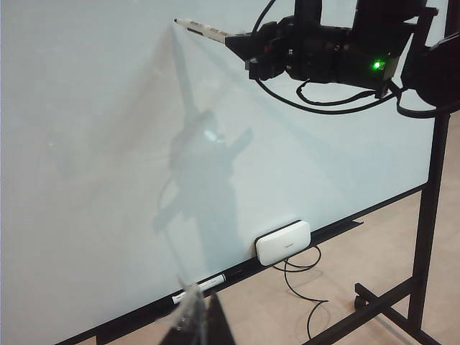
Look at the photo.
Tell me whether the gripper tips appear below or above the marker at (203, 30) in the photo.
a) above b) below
b)
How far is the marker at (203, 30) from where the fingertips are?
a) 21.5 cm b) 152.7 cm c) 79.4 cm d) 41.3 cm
d)
